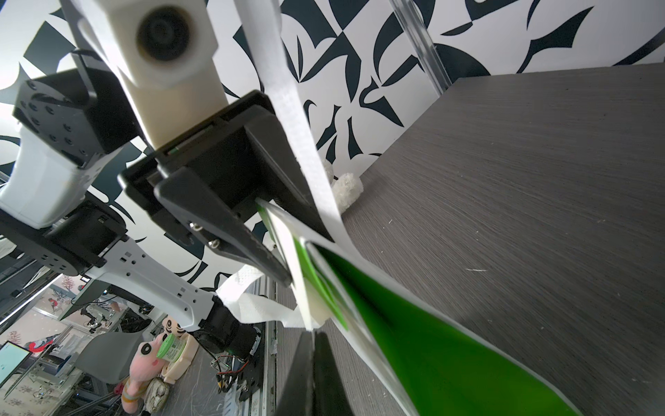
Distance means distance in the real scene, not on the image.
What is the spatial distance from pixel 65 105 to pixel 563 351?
0.465 m

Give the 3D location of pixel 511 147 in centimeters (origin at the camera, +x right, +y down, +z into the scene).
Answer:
(31.0, -9.5, 37.7)

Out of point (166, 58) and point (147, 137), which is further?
point (147, 137)

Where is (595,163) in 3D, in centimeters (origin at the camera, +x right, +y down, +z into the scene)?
(32.9, -5.1, 27.7)

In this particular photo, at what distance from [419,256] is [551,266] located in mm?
153

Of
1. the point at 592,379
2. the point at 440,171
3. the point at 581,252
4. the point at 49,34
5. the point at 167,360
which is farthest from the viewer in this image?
the point at 167,360

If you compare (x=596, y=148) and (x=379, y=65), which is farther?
(x=379, y=65)

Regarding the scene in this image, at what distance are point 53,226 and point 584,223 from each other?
2.211 ft

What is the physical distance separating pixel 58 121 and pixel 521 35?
68.2 centimetres

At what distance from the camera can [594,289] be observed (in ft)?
0.705

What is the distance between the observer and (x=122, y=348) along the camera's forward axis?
150.0cm

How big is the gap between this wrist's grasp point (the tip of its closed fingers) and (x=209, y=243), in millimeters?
96

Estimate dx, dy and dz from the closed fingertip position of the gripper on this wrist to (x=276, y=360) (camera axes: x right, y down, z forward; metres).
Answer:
(-0.089, 0.231, 0.372)

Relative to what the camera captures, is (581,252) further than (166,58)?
Yes

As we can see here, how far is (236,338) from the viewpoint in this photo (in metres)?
0.490

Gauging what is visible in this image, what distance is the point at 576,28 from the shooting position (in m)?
0.358

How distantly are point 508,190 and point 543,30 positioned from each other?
289 millimetres

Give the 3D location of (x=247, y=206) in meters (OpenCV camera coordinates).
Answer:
(-0.054, -0.003, 0.171)

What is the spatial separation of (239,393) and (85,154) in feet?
1.502

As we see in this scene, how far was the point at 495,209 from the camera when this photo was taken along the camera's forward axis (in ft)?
1.085

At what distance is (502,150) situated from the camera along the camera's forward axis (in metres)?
0.384

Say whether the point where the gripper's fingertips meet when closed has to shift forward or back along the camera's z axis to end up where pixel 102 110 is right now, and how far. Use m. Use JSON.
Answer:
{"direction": "forward", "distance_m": 0.097}

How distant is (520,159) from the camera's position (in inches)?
13.79

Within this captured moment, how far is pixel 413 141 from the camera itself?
596 millimetres

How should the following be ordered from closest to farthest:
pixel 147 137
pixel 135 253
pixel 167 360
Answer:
pixel 147 137
pixel 135 253
pixel 167 360

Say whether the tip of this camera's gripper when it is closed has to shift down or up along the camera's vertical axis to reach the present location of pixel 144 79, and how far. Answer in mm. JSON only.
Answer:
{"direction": "up", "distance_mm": 98}

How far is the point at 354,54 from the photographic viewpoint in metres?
0.627
